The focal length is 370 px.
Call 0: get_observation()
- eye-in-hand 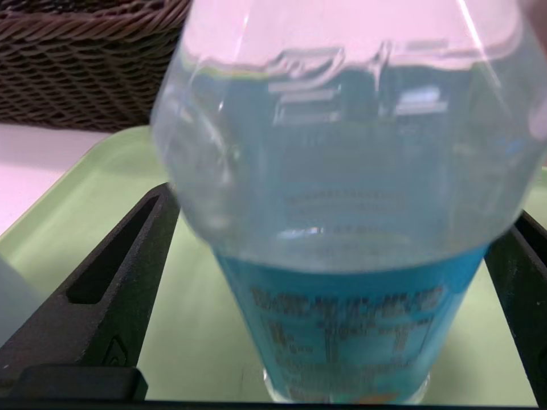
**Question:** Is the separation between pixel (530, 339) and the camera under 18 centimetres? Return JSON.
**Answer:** {"estimate": true}

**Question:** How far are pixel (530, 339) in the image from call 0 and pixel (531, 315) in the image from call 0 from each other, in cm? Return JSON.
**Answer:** {"estimate_cm": 0.6}

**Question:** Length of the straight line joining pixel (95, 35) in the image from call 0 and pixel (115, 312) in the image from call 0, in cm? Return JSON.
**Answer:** {"estimate_cm": 16.8}

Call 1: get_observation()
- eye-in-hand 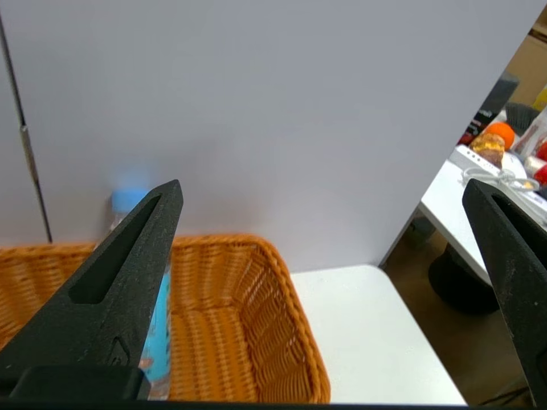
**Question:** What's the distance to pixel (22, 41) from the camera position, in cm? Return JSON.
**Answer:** {"estimate_cm": 22.0}

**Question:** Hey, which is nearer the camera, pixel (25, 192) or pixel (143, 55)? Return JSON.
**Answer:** {"estimate": "pixel (143, 55)"}

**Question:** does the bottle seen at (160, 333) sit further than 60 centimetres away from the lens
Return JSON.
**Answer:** {"estimate": false}

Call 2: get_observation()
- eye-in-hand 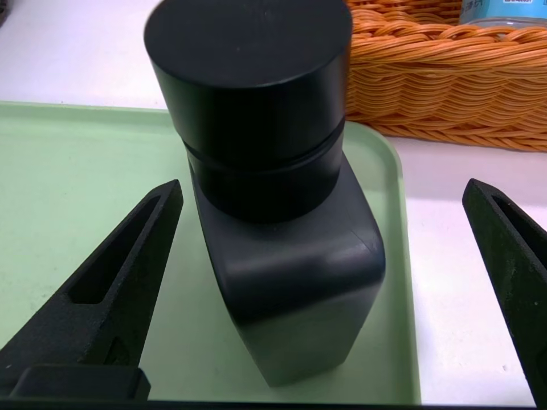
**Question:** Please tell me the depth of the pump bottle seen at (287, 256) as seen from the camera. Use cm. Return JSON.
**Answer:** {"estimate_cm": 7.5}

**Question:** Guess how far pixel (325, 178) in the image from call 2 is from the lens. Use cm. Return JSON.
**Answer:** {"estimate_cm": 7.4}

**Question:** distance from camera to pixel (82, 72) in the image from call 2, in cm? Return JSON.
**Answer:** {"estimate_cm": 28.1}

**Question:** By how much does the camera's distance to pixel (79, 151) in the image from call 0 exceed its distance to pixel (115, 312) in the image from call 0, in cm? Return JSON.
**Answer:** {"estimate_cm": 21.5}

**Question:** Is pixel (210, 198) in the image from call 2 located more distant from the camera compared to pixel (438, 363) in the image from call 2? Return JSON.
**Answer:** {"estimate": false}

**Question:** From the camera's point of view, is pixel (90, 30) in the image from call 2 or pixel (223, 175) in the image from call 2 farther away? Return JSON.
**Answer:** {"estimate": "pixel (90, 30) in the image from call 2"}

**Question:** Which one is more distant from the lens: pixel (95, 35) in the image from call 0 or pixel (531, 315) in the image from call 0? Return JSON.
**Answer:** {"estimate": "pixel (95, 35) in the image from call 0"}

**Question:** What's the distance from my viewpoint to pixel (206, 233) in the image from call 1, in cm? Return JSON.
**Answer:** {"estimate_cm": 38.6}

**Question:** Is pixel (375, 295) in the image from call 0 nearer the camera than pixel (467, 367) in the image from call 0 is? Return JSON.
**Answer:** {"estimate": true}

